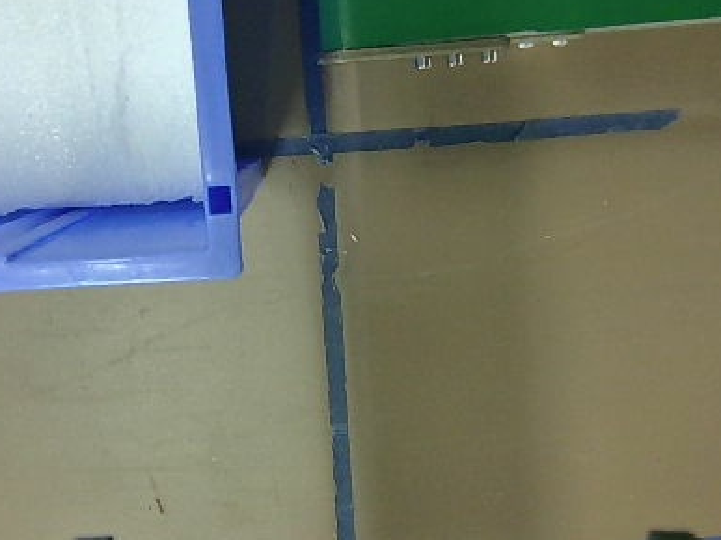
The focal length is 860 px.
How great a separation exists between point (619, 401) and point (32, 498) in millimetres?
330

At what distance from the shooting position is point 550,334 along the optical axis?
18.67 inches

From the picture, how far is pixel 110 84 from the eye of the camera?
404mm

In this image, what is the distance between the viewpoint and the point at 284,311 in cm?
46.5

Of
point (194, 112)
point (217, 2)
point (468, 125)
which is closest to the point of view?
point (217, 2)

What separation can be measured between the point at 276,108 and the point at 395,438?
0.191m

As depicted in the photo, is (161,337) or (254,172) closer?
(254,172)

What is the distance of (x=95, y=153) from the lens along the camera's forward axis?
410 mm

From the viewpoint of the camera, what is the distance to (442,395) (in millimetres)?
478

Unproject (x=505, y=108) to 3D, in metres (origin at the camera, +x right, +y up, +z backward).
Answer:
(0.075, 0.083, -0.449)

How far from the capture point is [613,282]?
470 mm

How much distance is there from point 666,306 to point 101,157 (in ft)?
0.998

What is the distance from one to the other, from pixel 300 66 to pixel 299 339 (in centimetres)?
14.5

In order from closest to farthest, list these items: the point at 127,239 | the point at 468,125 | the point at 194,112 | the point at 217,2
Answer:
the point at 217,2
the point at 127,239
the point at 194,112
the point at 468,125

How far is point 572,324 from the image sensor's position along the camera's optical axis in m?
0.473

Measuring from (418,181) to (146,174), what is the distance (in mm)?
140

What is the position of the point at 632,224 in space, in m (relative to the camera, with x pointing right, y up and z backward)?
(0.143, 0.024, -0.464)

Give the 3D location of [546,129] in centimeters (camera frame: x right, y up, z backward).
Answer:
(9.6, 7.3, -45.2)

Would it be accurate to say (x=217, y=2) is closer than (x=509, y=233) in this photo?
Yes

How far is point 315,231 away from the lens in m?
0.457

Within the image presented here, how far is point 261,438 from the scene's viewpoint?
478 millimetres

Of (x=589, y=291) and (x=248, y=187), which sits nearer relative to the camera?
(x=248, y=187)

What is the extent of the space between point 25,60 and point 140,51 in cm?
5.5
